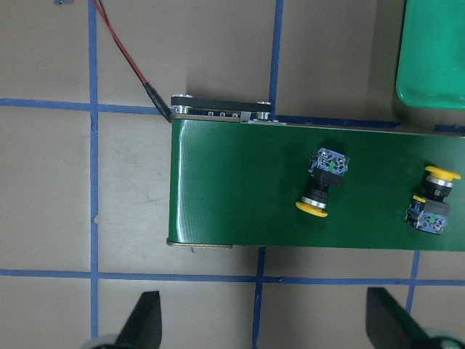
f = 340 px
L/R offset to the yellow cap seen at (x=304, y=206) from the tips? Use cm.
Right 6.8 centimetres.
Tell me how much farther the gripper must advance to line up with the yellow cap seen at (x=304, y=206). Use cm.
23.9 centimetres.
